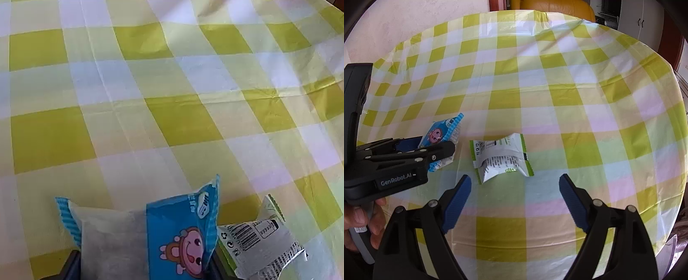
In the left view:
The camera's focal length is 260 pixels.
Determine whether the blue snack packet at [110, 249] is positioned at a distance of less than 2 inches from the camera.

no

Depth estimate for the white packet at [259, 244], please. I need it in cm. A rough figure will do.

~14 centimeters

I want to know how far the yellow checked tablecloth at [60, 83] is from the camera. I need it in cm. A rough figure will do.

~20 centimeters

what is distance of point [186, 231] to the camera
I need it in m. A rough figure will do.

~0.10 meters

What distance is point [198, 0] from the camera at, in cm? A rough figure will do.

~32 centimeters

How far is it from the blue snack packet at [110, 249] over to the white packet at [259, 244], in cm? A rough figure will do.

~9 centimeters

